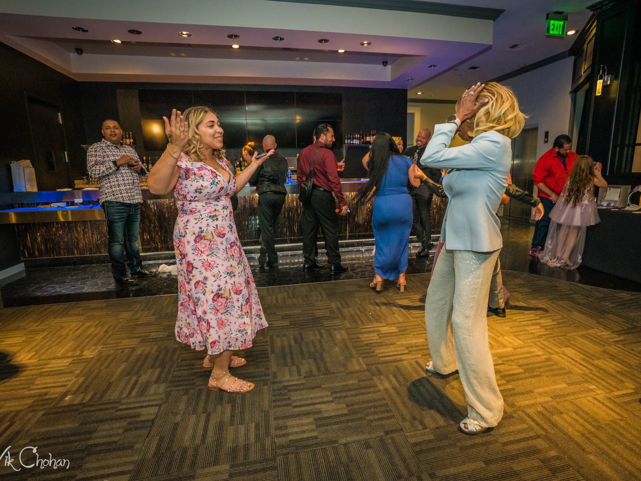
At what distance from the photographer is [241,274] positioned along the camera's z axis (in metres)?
2.01

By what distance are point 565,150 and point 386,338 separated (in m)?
3.86

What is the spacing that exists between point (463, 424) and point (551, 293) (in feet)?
7.94

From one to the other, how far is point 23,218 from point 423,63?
6589 mm

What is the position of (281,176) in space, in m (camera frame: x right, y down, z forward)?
(-0.48, -0.80, 4.38)

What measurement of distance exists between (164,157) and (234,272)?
2.28 ft

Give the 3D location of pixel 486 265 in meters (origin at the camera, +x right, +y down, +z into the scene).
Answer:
(0.79, 0.12, 1.61)

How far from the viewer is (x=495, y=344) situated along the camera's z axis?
2.49 m

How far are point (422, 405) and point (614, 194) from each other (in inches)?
169

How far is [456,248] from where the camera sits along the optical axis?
5.36ft

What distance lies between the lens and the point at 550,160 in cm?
459

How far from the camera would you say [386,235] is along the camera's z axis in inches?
135

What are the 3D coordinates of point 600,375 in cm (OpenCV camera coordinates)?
(175, 84, 209)

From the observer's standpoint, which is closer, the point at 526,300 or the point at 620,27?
the point at 526,300

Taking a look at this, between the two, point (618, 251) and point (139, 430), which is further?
point (618, 251)

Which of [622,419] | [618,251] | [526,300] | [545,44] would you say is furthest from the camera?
[545,44]

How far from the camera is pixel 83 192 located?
16.1 ft

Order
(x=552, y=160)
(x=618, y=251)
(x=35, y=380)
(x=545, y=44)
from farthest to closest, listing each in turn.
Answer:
(x=545, y=44) → (x=552, y=160) → (x=618, y=251) → (x=35, y=380)

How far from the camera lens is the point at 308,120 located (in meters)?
7.89

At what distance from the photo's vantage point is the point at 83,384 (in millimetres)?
2225

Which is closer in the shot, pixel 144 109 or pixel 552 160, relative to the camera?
pixel 552 160

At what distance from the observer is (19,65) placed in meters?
5.12

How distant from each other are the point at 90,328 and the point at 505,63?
9192 mm
